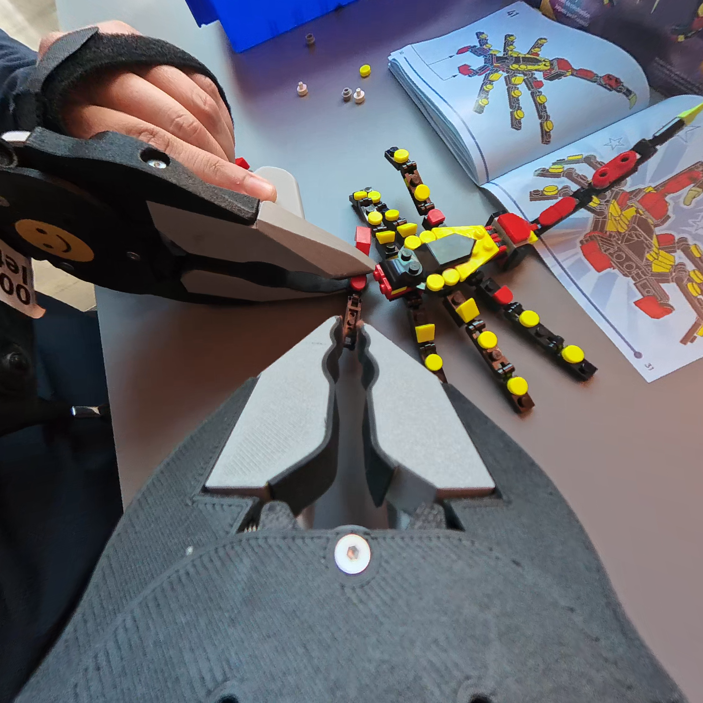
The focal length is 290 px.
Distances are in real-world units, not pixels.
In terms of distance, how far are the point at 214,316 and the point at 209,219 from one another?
0.270ft

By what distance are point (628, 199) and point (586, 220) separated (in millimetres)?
21

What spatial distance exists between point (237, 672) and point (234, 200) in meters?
0.13

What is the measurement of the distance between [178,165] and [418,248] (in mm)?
104

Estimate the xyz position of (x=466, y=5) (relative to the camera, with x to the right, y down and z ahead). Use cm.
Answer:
(8.8, -26.7, 22.7)

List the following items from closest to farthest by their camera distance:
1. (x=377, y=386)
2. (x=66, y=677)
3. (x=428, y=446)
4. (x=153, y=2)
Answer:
(x=66, y=677), (x=428, y=446), (x=377, y=386), (x=153, y=2)

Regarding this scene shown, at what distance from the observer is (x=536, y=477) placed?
2.62 inches

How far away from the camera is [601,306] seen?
143 millimetres

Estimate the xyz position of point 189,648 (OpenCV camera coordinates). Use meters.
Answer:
(-0.022, 0.040, 0.040)

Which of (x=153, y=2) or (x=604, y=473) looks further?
(x=153, y=2)

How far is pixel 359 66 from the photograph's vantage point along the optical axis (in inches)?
9.10

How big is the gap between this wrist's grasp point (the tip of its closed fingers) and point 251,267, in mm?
61

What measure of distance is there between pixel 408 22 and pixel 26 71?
0.26 metres

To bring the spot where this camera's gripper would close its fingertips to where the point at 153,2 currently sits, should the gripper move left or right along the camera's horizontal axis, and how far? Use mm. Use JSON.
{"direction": "left", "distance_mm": 219}

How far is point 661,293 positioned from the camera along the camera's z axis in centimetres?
13.9

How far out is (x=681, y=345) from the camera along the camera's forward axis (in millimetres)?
132

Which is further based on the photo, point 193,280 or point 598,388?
point 193,280

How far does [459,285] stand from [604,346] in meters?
0.07

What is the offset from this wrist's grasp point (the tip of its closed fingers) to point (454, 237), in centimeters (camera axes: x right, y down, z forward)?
(5.1, -4.2, -0.9)

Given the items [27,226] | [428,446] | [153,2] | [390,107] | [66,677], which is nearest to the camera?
[66,677]

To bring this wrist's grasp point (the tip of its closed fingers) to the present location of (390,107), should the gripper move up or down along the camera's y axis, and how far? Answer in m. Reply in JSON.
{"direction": "up", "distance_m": 0.161}

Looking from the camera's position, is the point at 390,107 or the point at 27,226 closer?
the point at 27,226

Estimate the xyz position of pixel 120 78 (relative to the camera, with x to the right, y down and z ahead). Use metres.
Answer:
(-0.096, -0.113, 0.123)

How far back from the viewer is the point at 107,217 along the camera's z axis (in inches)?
4.57

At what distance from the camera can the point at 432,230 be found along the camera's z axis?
14.8cm

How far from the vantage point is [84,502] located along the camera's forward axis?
0.19 metres

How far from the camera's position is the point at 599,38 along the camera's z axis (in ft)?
0.59
